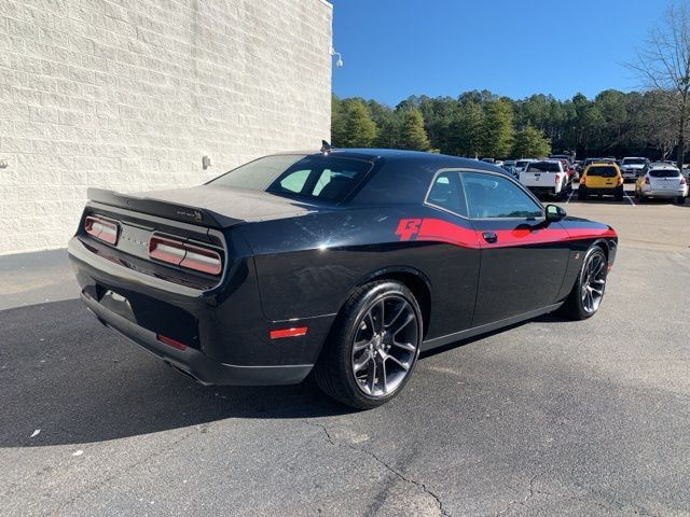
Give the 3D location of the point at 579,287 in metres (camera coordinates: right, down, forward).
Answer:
(2.16, 0.26, 4.94)

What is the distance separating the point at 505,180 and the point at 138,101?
22.2 ft

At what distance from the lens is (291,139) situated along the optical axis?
13258 mm

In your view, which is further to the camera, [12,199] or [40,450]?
[12,199]

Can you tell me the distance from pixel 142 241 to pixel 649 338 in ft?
14.0

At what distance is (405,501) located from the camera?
2.38 m

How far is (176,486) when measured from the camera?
242 cm

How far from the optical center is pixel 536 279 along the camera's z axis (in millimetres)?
4266

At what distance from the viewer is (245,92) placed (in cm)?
1128

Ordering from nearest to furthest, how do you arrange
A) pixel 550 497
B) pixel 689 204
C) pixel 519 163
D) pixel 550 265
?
1. pixel 550 497
2. pixel 550 265
3. pixel 689 204
4. pixel 519 163

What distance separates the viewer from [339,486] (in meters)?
2.47

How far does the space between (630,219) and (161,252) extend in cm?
1556

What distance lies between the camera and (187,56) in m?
9.66

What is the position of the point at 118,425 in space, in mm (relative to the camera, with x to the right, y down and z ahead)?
(-1237, 914, 2920)

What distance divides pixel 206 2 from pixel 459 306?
28.9 feet

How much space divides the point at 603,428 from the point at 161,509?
2416 mm

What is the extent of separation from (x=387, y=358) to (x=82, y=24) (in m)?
7.26

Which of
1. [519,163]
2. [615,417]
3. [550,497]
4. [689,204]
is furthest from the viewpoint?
[519,163]

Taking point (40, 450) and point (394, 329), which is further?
point (394, 329)

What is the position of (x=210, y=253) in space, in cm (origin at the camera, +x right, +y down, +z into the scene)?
(-65, -2, 261)

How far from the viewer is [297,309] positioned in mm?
2695

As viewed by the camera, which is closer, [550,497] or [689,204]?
[550,497]

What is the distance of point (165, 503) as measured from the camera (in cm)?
229
